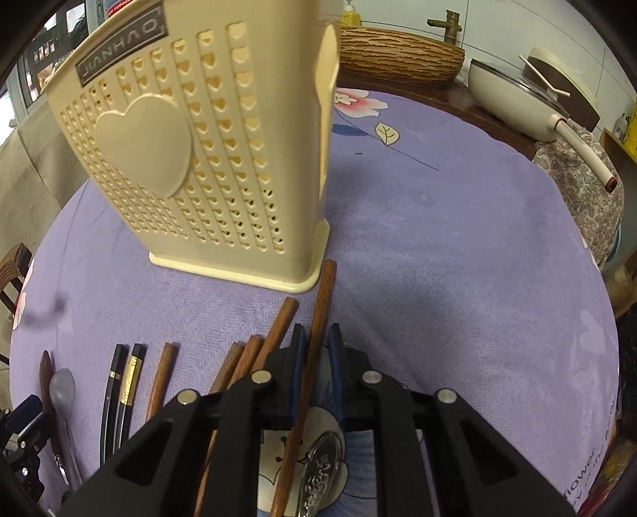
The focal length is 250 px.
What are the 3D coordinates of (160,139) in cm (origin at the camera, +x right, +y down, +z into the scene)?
(-5.4, -4.5, 6.2)

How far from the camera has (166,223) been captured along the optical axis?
0.112 m

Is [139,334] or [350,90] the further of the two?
[350,90]

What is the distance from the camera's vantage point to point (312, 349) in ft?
0.394

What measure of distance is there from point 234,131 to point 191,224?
0.205 feet

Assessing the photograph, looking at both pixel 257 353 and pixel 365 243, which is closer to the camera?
pixel 257 353

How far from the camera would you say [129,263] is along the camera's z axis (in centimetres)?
15.5

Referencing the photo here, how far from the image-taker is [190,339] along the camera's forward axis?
0.126m

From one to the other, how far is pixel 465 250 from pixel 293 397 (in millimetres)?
149

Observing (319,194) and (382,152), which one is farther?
(382,152)

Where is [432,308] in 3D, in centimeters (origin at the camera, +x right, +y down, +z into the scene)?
(6.7, 2.3, 13.1)

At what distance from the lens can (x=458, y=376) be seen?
10.7 centimetres

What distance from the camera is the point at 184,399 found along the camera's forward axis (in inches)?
2.47

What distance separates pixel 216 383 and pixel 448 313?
5.29 inches

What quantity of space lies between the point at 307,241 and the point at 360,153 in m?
0.157

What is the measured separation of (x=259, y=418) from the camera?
0.065 m

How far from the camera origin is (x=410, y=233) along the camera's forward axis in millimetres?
163
